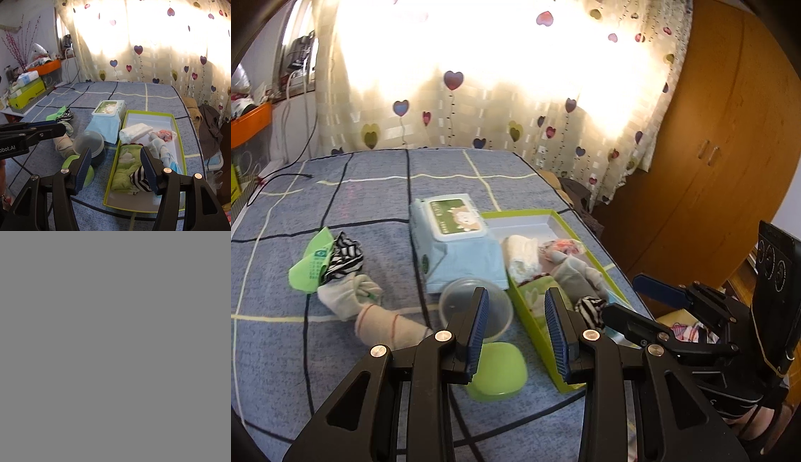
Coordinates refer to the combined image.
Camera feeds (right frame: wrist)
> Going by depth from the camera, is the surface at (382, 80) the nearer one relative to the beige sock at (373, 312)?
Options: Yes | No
No
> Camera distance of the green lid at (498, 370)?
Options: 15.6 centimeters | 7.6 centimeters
15.6 centimeters
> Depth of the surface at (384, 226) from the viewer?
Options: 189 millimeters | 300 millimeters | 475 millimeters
300 millimeters
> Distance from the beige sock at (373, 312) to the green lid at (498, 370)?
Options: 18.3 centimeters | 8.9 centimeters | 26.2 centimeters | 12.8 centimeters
12.8 centimeters
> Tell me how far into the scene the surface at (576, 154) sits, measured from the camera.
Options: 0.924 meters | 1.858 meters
0.924 meters
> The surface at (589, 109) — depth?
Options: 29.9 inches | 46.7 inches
29.9 inches
